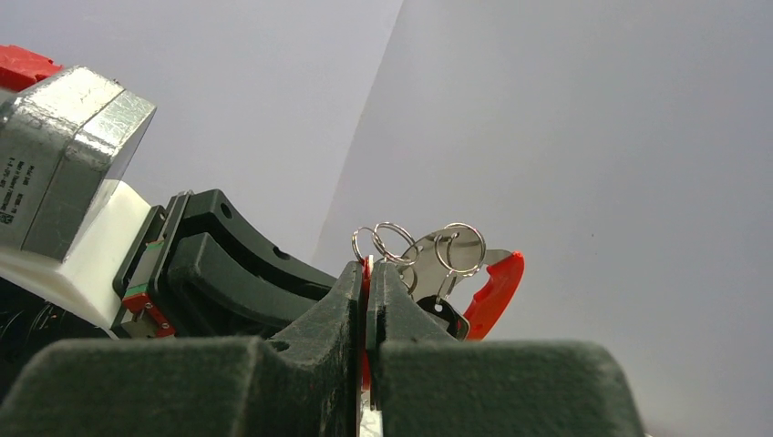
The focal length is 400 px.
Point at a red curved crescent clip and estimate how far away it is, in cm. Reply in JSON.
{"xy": [489, 304], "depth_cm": 22.3}
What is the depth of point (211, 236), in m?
0.145
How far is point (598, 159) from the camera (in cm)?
65.2
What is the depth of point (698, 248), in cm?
57.8
